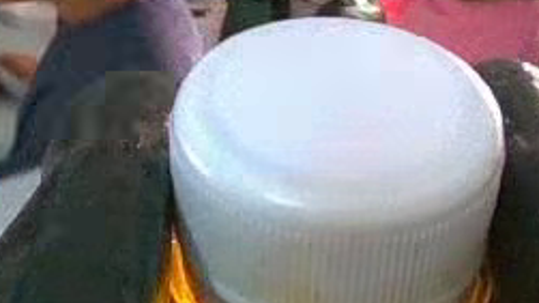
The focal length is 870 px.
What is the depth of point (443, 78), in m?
0.074
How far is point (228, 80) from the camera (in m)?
0.073
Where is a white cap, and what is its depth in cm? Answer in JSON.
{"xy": [333, 183], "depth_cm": 6.3}
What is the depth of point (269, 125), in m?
0.067
